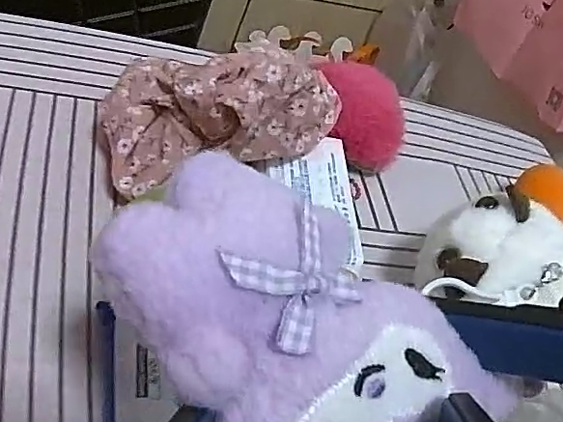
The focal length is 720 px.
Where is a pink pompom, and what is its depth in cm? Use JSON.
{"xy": [366, 114], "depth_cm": 34.9}
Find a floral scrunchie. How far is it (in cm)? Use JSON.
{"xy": [211, 108], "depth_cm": 26.3}
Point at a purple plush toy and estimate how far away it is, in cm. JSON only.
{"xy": [317, 359], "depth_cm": 15.5}
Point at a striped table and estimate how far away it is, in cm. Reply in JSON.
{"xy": [8, 166], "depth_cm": 27.8}
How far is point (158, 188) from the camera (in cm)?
26.5
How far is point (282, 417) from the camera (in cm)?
14.7
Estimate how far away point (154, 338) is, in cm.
15.1
